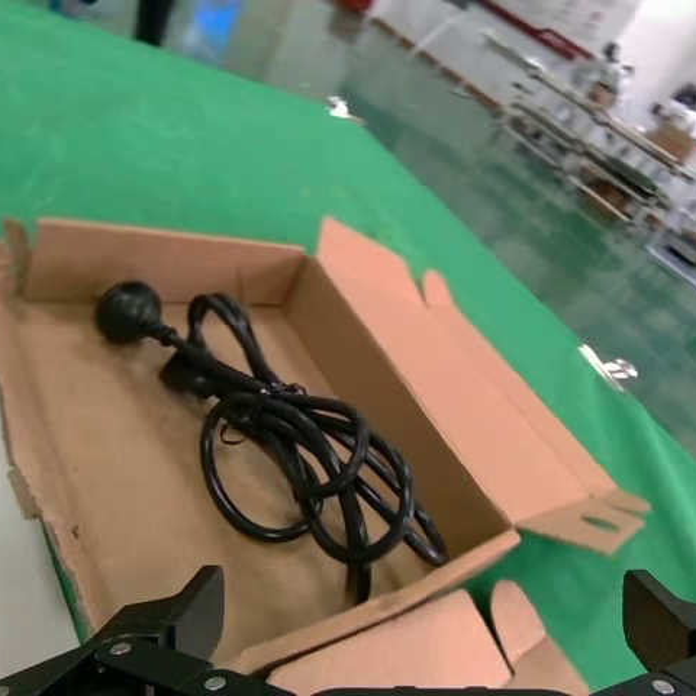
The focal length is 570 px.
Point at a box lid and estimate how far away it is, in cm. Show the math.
Position in the image: (521, 453)
Edge pixels: (322, 229), (613, 551)
Span in the image = √((613 − 322)² + (551 − 229)²) = 434 px
Actual span ≈ 30.9 cm
Depth = focal length × actual span ÷ span in the image = 570 × 30.9 ÷ 434 = 40.6 cm
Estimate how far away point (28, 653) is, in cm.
21.0
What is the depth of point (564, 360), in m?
0.650
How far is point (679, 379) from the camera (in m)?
3.389
